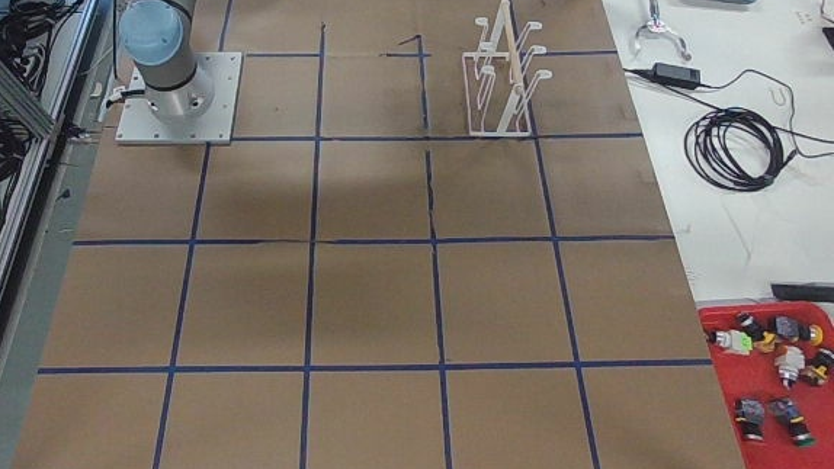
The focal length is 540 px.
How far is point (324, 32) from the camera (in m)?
1.34
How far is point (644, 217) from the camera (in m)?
1.08
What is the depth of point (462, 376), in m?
0.93
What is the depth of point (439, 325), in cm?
98.1
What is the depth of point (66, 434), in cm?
89.3
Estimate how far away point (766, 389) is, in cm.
98.2
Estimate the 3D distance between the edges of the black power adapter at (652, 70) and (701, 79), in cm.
11.6
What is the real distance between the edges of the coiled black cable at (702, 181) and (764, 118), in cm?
23.5
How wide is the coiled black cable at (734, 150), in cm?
20.2
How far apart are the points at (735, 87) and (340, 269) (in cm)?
108.5
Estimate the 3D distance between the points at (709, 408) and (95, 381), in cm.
105.3
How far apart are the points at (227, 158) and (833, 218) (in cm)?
130.9
